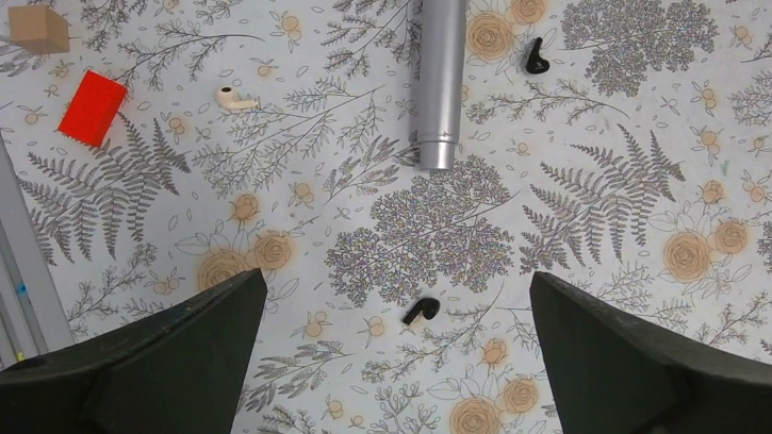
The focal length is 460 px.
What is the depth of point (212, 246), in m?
0.34
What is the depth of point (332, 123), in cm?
35.4
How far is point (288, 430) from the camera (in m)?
0.34
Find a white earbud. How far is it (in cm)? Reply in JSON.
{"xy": [228, 98], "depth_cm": 34.2}
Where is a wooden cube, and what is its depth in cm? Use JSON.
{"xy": [36, 23], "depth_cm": 32.2}
